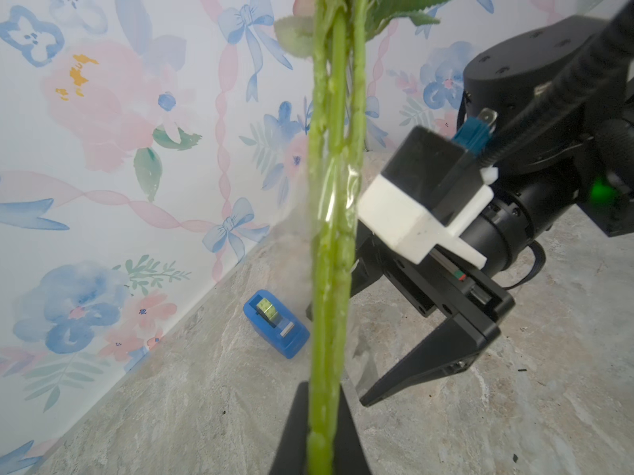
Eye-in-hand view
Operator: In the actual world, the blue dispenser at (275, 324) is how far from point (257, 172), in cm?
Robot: 36.7
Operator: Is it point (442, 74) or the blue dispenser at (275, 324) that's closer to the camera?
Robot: blue dispenser at (275, 324)
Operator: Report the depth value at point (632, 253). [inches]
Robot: 14.4
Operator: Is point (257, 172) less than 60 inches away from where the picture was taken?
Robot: Yes.
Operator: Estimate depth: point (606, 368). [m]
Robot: 0.290
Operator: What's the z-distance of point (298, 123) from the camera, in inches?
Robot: 27.8
